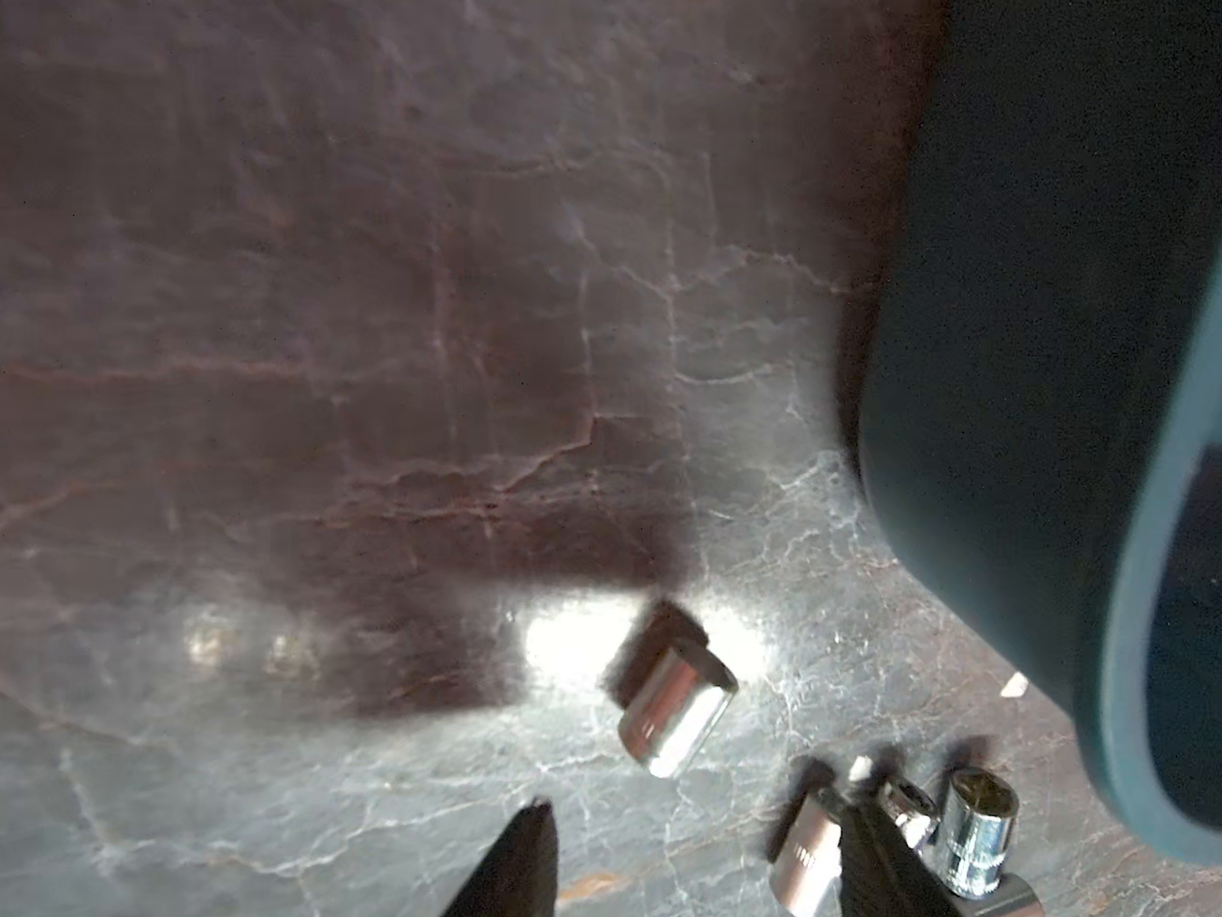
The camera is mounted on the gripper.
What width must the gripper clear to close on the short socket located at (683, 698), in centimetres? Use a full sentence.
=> In reality, the short socket located at (683, 698) is 1.5 centimetres wide.
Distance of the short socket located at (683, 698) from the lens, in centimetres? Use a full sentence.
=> The short socket located at (683, 698) sits 10.8 centimetres from the camera.
